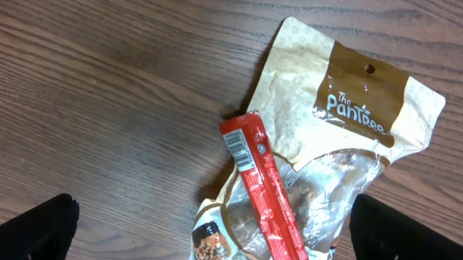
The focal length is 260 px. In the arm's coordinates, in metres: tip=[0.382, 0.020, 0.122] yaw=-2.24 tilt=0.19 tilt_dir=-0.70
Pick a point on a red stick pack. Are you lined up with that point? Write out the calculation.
Red stick pack: at (243, 130)
Going straight down, the gripper lands at: (207, 118)
Offset right in the picture ≈ 0.028 m
Offset up in the picture ≈ -0.005 m
Picture right, in the arm's axes = (cos(yaw), sin(yaw)) = (cos(-2.24), sin(-2.24)) = (-0.620, -0.784)
Picture up, in the arm's axes = (-sin(yaw), cos(yaw)) = (0.784, -0.620)
Move = offset right * picture right + offset up * picture up = 0.028 * (-0.620, -0.784) + (-0.005) * (0.784, -0.620) = (-0.021, -0.019) m
Goal = tip + move = (0.382, 0.020) + (-0.021, -0.019) = (0.361, 0.001) m
Length of the move = sqrt((-0.021)^2 + (-0.019)^2) = 0.028 m
Lined up (within 0.02 m)? 0.028 >= 0.02, so no
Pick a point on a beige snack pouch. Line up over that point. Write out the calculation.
Beige snack pouch: at (348, 112)
Going straight down, the gripper lands at: (207, 118)
Offset right in the picture ≈ 0.105 m
Offset up in the picture ≈ 0.012 m
Picture right, in the arm's axes = (cos(yaw), sin(yaw)) = (cos(-2.24), sin(-2.24)) = (-0.620, -0.784)
Picture up, in the arm's axes = (-sin(yaw), cos(yaw)) = (0.784, -0.620)
Move = offset right * picture right + offset up * picture up = 0.105 * (-0.620, -0.784) + 0.012 * (0.784, -0.620) = (-0.056, -0.090) m
Goal = tip + move = (0.382, 0.020) + (-0.056, -0.090) = (0.326, -0.070) m
Length of the move = sqrt((-0.056)^2 + (-0.090)^2) = 0.106 m
Lined up already (within 0.02 m)? 0.106 >= 0.02, so no
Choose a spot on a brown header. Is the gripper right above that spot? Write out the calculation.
Brown header: at (361, 90)
Going straight down, the gripper lands at: (207, 118)
Offset right in the picture ≈ 0.116 m
Offset up in the picture ≈ 0.027 m
Picture right, in the arm's axes = (cos(yaw), sin(yaw)) = (cos(-2.24), sin(-2.24)) = (-0.620, -0.784)
Picture up, in the arm's axes = (-sin(yaw), cos(yaw)) = (0.784, -0.620)
Move = offset right * picture right + offset up * picture up = 0.116 * (-0.620, -0.784) + 0.027 * (0.784, -0.620) = (-0.051, -0.108) m
Goal = tip + move = (0.382, 0.020) + (-0.051, -0.108) = (0.331, -0.088) m
Length of the move = sqrt((-0.051)^2 + (-0.108)^2) = 0.119 m
Lined up (within 0.02 m)? 0.119 >= 0.02, so no
